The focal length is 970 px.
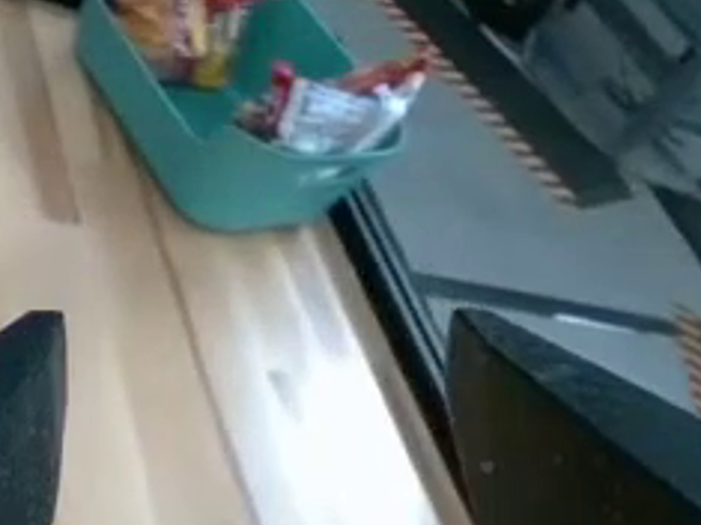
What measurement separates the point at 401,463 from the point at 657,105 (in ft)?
9.916

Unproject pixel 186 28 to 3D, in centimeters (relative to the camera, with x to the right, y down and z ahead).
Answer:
(-10.2, -14.5, 59.1)

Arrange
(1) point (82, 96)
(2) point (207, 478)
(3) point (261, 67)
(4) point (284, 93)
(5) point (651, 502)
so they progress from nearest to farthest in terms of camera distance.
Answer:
(5) point (651, 502) → (2) point (207, 478) → (4) point (284, 93) → (1) point (82, 96) → (3) point (261, 67)

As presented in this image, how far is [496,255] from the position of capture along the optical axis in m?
2.527

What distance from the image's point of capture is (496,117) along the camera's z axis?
10.225ft

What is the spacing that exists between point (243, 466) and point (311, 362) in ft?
0.299

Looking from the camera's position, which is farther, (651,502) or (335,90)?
(335,90)

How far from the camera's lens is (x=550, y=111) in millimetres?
3405

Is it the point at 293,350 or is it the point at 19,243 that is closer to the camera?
the point at 19,243

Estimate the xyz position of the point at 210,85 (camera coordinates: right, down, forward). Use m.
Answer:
(-0.093, -0.118, 0.637)

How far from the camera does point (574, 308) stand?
100.71 inches

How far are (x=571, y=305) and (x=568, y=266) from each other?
6.50 inches

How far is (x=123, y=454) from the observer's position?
1.373 feet

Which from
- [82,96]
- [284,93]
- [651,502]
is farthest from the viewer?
[82,96]

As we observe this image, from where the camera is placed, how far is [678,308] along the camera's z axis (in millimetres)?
2892

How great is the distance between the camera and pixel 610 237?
297.3 cm

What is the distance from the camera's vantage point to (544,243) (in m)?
2.713

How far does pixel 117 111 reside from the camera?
1.847 ft

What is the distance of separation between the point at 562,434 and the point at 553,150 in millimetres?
3176

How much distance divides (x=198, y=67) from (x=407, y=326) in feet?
0.681

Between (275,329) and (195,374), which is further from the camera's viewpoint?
(275,329)

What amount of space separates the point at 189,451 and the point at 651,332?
2408 mm

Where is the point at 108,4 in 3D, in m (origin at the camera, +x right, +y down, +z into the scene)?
(-0.147, -0.157, 0.572)
